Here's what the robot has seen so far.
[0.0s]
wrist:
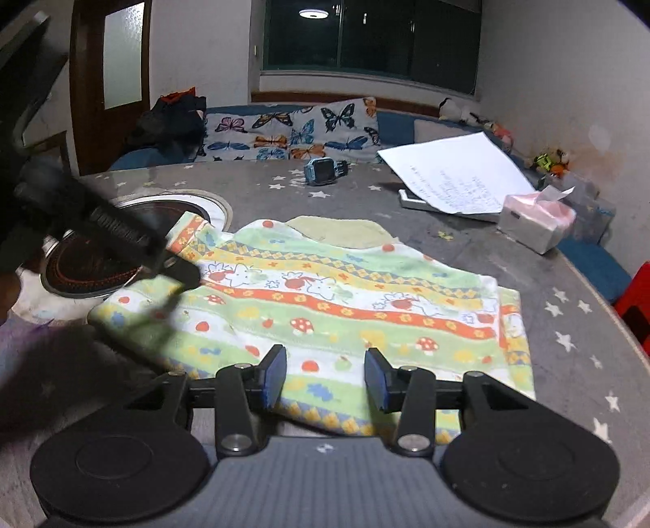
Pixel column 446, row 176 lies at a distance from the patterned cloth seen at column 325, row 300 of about 35.4 centimeters.
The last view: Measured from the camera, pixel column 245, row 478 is 4.5 centimeters away.
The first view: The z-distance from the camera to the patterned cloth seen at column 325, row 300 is 20.2 centimeters.
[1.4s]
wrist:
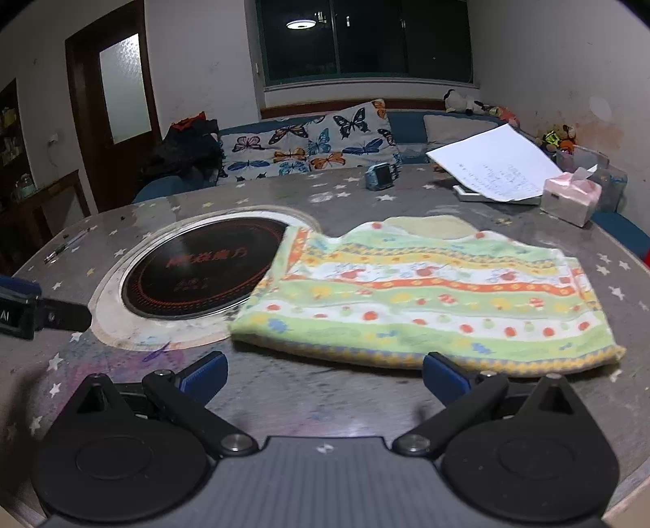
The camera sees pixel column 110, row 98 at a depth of 180.2 centimeters.
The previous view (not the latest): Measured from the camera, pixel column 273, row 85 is 211.8 centimeters away.
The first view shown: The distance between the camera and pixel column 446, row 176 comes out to 43.6 centimeters.
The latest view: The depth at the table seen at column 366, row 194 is 47.4 centimeters.
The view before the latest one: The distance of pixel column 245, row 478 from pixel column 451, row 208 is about 40.3 centimeters.
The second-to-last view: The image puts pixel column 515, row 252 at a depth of 32.5 centimeters.
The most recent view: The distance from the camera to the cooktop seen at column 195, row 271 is 32.8 centimeters.
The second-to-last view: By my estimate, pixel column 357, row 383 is 15.6 centimeters from the camera.
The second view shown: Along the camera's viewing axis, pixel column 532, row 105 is 160.0 centimeters out.
